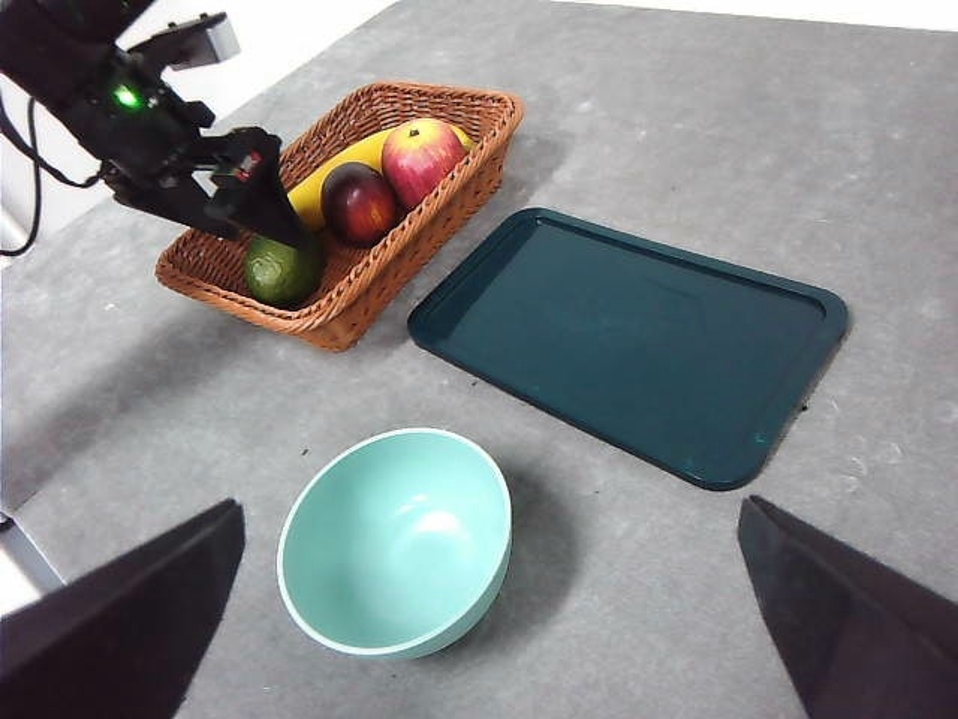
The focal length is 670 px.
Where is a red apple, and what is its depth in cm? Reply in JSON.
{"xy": [424, 149], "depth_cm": 53.3}
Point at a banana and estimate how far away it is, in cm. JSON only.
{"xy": [367, 150], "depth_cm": 59.0}
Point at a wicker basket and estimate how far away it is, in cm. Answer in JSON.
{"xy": [201, 265], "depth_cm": 54.9}
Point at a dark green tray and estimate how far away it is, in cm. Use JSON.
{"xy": [680, 355], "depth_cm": 43.1}
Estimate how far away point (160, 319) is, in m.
0.586
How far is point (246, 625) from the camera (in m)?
0.382
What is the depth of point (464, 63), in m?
0.784
